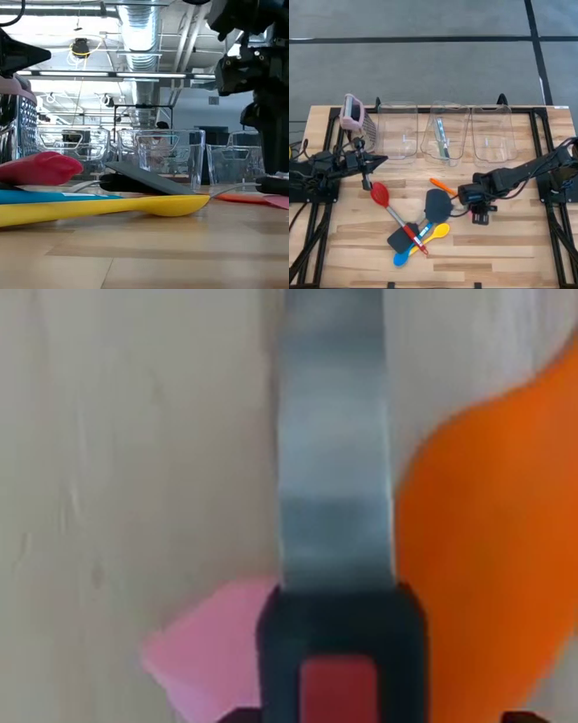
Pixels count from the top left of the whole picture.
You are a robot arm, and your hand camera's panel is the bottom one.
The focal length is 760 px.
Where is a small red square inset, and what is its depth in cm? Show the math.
Location: (340, 714)
Edges: (300, 717), (380, 717)
Apparent span = 380 - 300 = 80 px
Real span: about 1.2 cm
Depth = focal length * real span / apparent span = 760 * 1.2 / 80 = 11.4 cm
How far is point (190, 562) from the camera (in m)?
0.14
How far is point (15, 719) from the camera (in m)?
0.15
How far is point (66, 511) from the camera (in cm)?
14.0
